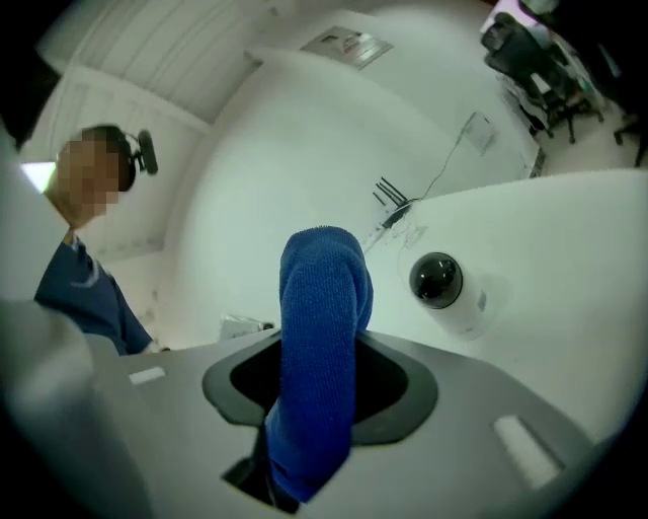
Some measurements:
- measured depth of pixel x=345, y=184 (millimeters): 1014
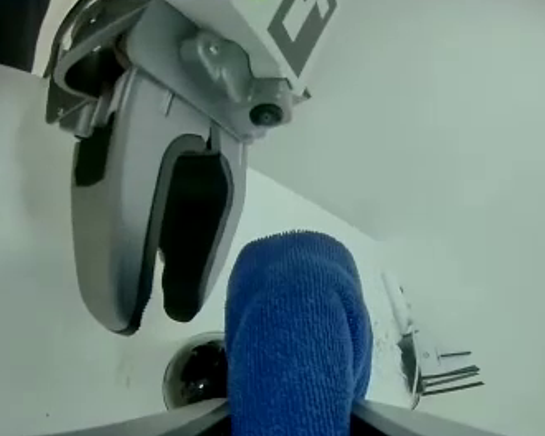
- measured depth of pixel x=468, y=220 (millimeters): 771
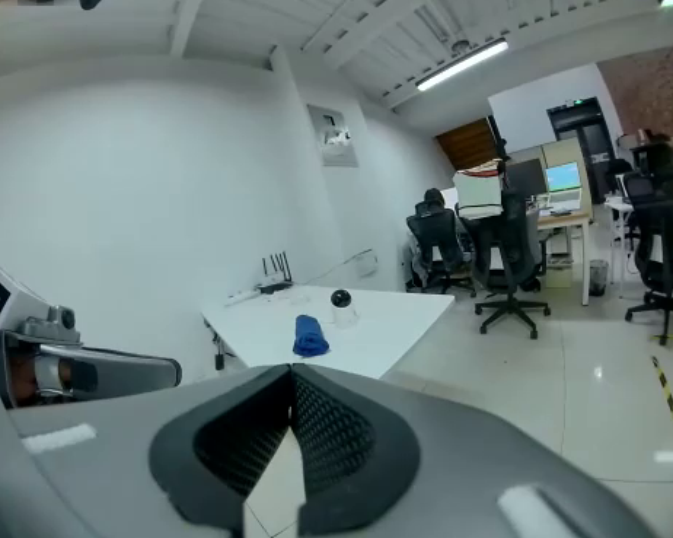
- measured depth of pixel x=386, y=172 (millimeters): 2654
